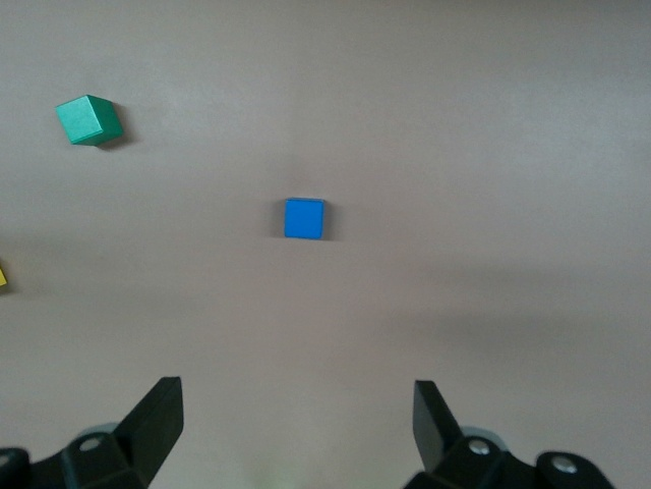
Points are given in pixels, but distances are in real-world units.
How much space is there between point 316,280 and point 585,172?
405mm

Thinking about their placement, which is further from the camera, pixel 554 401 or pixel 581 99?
pixel 554 401

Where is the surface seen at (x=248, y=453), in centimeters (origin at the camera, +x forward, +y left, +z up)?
(65.0, 13.2, -34.5)

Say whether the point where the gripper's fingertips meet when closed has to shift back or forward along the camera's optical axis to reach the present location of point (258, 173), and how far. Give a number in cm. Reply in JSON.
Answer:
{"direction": "forward", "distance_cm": 39.1}

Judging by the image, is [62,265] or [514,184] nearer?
[514,184]

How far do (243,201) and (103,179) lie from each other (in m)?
0.206

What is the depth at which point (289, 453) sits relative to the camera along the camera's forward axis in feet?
2.124

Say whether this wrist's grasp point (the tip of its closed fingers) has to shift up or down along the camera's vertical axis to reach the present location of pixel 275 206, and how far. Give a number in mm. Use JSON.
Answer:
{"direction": "up", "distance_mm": 117}

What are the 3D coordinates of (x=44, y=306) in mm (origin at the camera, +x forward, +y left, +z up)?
(608, 442, -93)

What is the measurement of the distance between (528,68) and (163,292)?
0.604 m

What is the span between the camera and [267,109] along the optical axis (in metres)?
0.537

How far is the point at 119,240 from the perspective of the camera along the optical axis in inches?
22.92

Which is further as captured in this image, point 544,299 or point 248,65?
point 544,299

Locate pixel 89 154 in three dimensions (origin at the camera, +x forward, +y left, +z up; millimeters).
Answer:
(558, 342, 131)

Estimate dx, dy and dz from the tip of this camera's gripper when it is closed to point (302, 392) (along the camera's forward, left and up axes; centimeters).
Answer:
(46.0, 3.0, -17.3)

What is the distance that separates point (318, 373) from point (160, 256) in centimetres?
30.0

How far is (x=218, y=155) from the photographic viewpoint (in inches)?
21.72

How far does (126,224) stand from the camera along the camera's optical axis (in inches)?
22.71

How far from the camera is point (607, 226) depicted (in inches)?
21.81

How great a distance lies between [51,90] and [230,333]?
0.427 meters

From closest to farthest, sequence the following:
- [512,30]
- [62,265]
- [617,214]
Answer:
[512,30] → [617,214] → [62,265]

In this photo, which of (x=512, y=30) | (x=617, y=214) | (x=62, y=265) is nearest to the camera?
(x=512, y=30)

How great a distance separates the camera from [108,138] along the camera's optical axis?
20.98 inches

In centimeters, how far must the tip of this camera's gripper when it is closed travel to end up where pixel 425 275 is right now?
44.1

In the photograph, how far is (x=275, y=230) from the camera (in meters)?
0.571

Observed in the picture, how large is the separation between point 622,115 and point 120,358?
0.812m

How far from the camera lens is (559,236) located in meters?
0.559
